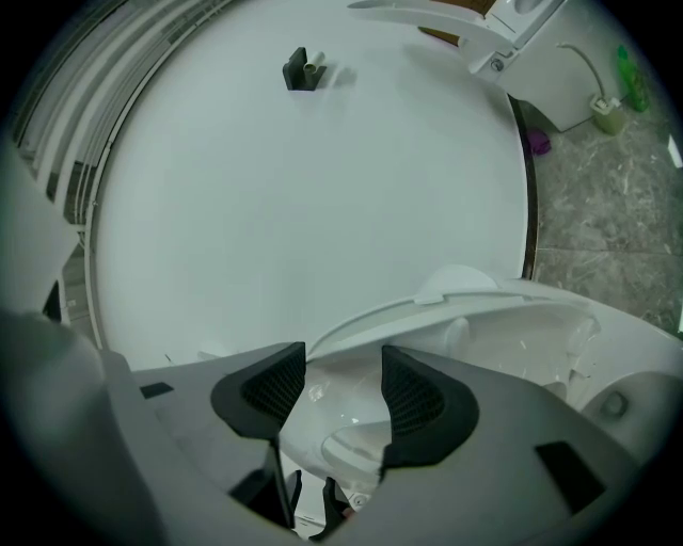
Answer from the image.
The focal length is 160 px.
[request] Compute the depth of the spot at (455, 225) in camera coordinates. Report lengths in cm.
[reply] Approximately 43.0cm.
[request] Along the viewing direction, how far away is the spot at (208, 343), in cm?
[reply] 44.3cm or so.
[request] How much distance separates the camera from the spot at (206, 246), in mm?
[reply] I'd estimate 420mm.
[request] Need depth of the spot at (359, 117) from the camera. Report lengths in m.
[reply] Approximately 0.398m.
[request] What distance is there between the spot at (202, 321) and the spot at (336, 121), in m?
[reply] They're about 0.796m apart.
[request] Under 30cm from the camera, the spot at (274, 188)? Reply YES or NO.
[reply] NO
